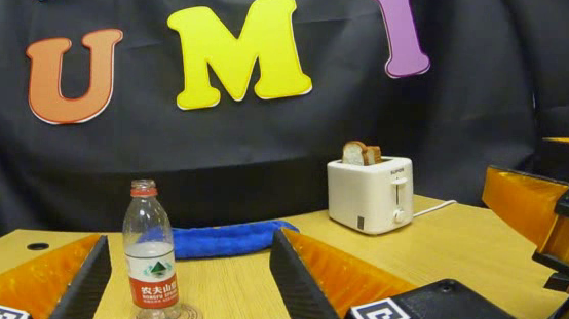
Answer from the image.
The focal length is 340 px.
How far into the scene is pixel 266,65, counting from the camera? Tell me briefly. Close to 29.3 inches.
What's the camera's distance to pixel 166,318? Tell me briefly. 12.9 inches from the camera.
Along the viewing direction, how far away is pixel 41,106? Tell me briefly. That's 24.9 inches.
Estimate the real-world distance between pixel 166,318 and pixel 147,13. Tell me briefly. It comes to 30.3 inches.
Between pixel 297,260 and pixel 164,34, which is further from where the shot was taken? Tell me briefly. Farther: pixel 164,34
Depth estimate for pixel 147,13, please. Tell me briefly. It's about 27.5 inches away.
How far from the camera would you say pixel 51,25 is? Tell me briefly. The depth is 25.7 inches.
